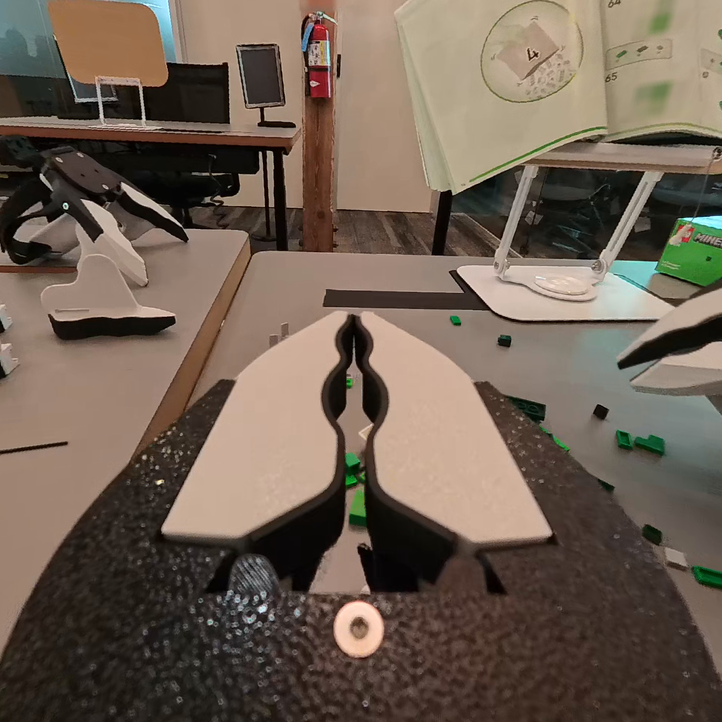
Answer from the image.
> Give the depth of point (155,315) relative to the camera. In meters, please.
0.303 m
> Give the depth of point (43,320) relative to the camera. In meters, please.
0.320 m
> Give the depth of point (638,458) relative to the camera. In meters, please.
0.275 m
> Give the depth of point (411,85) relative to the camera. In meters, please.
0.397 m
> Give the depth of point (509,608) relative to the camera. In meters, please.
0.053 m
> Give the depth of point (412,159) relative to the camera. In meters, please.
3.603 m
